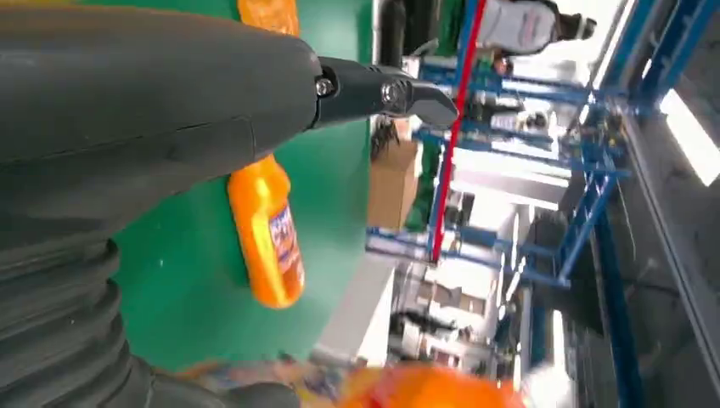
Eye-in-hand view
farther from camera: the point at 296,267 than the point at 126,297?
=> yes
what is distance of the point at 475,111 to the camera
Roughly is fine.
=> 340cm
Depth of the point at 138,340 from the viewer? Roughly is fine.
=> 37cm
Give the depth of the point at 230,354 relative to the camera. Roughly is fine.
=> 55cm
